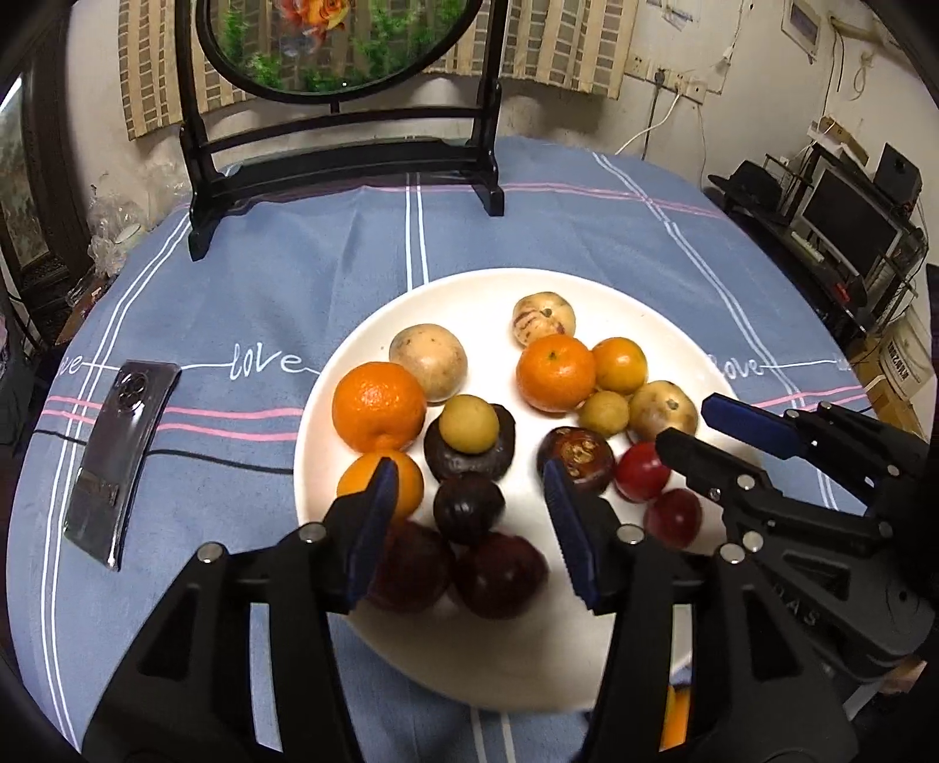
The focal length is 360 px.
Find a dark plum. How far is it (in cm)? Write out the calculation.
Position in the image: (468, 508)
Edge pixels: (439, 486), (492, 528)
Size in pixels = √((492 - 439)² + (528 - 486)²) = 68 px
Actual size ≈ 2.7 cm
Distance = focal length × actual size / size in pixels = 360 × 2.7 / 68 = 14.3 cm
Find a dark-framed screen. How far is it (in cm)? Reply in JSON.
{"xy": [346, 169], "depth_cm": 34.6}
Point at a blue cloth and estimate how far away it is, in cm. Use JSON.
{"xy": [293, 282], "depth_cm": 25.9}
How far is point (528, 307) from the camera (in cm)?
21.6
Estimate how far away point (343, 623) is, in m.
0.127
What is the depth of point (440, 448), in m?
0.163
